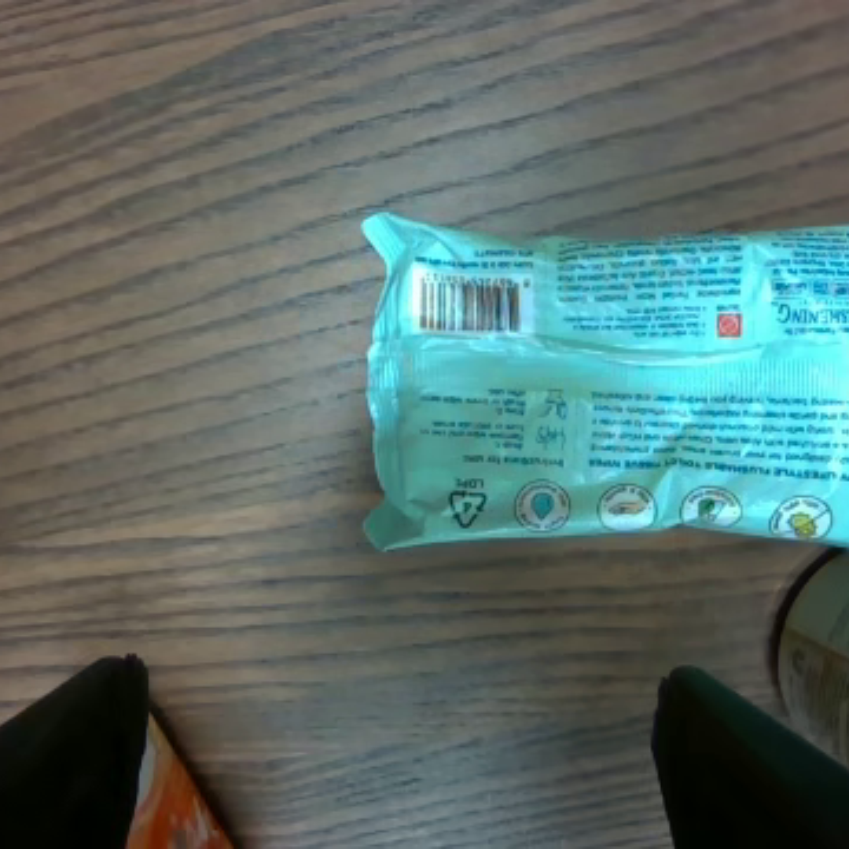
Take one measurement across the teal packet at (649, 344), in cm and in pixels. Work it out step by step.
Real span ≈ 6.4 cm
Endpoints: (646, 529), (651, 242)
Apparent span = √((651 - 646)² + (529 - 242)²) = 287 px
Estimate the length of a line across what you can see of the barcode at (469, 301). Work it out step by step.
Real span ≈ 2.4 cm
Endpoints: (418, 301), (522, 301)
Apparent span = 522 - 418 = 104 px
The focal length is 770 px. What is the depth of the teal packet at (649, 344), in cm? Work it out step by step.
Distance from the camera = focal length · real span / apparent span = 770 · 6.4 / 287 = 17.2 cm
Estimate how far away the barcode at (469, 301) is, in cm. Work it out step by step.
Distance from the camera = focal length · real span / apparent span = 770 · 2.4 / 104 = 17.8 cm
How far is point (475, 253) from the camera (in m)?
0.176
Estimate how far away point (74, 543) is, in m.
0.211
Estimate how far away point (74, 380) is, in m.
0.206
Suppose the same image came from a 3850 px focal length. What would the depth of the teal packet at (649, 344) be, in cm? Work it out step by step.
Distance from the camera = focal length · real span / apparent span = 3850 · 6.4 / 287 = 85.9 cm
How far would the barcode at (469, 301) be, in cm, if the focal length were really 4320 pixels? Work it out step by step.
Distance from the camera = focal length · real span / apparent span = 4320 · 2.4 / 104 = 99.7 cm
